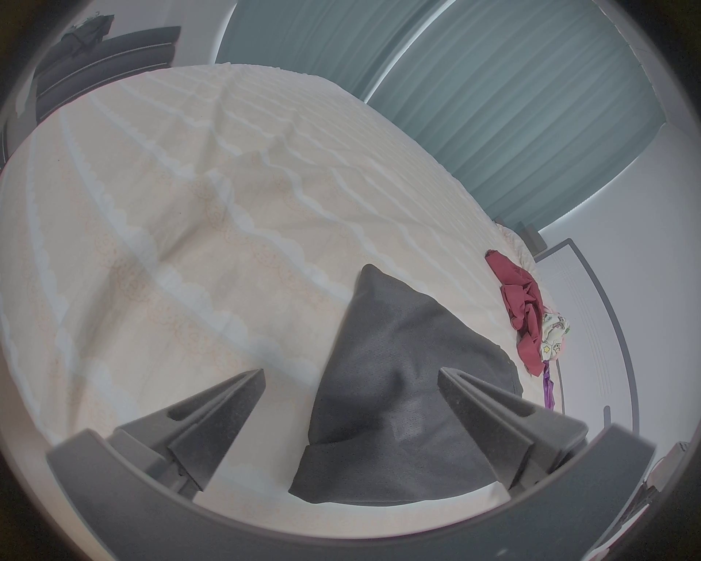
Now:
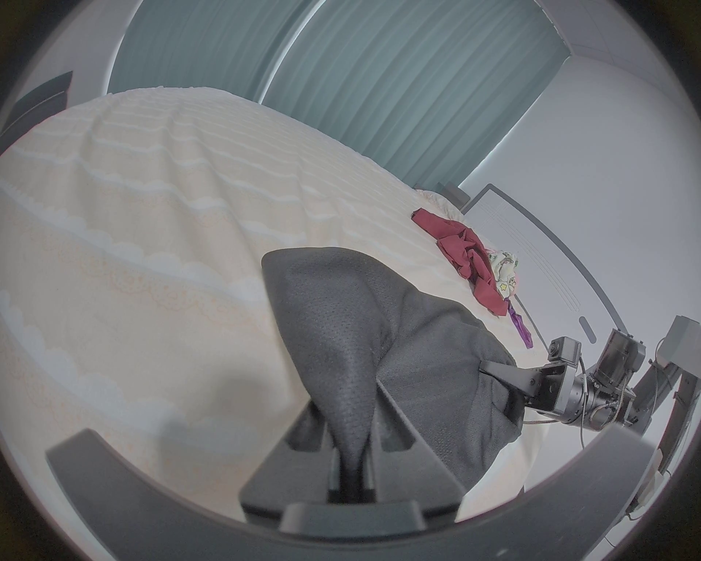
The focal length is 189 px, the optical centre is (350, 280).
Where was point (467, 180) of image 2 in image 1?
[548, 227]
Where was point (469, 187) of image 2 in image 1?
[549, 236]
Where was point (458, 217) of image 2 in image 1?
[529, 264]
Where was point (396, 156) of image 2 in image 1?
[485, 185]
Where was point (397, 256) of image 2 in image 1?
[464, 293]
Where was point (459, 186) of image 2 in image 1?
[539, 232]
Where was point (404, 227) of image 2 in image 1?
[476, 266]
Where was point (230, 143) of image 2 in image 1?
[351, 152]
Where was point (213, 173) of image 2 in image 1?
[342, 184]
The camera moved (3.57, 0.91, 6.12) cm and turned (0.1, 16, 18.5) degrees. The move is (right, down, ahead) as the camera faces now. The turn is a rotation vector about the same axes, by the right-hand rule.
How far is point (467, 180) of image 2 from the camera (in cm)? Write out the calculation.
In image 1: (548, 227)
Lens distortion: too large to triangulate
Depth ≈ 147.6 cm
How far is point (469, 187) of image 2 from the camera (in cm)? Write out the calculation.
In image 1: (549, 236)
Lens distortion: too large to triangulate
Depth ≈ 143.5 cm
